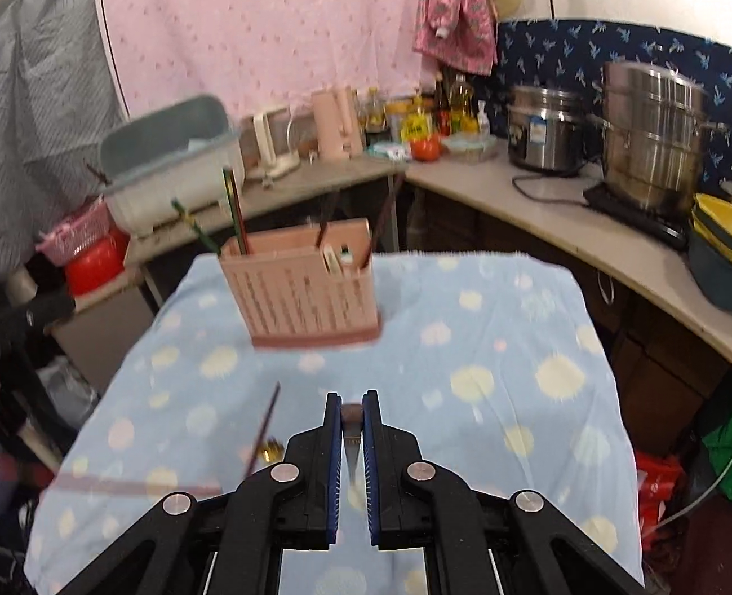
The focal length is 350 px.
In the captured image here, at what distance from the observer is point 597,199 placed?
2.123ft

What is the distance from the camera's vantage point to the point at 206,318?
55.0 cm

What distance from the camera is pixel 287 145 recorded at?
1007mm

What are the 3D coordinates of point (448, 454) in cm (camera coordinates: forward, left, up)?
(31.1, -8.2, -15.2)

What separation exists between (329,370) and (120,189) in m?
0.71

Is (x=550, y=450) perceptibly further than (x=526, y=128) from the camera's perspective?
No

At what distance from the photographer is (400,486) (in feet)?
0.23

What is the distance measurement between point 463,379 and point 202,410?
32.3 cm

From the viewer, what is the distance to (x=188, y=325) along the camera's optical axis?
54.1 cm

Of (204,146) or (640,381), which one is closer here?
(640,381)

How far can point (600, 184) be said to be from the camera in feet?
2.27

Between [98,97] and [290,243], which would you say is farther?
[98,97]

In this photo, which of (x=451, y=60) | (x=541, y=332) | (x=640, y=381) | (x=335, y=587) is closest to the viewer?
(x=335, y=587)

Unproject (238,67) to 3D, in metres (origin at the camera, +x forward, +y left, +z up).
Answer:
(0.888, 0.396, 0.741)

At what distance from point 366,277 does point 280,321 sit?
5.13 inches

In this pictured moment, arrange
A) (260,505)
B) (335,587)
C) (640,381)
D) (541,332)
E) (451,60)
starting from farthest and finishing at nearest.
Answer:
1. (451,60)
2. (640,381)
3. (541,332)
4. (335,587)
5. (260,505)

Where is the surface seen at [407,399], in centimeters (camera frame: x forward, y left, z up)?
(37.4, -4.6, -11.2)

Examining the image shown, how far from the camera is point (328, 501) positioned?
6.6 centimetres

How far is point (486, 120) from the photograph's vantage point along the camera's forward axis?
118.1cm

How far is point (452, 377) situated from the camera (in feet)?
1.27

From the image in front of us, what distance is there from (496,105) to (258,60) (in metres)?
0.95

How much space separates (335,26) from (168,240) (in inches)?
37.00

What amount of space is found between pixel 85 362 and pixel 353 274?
90.9 cm
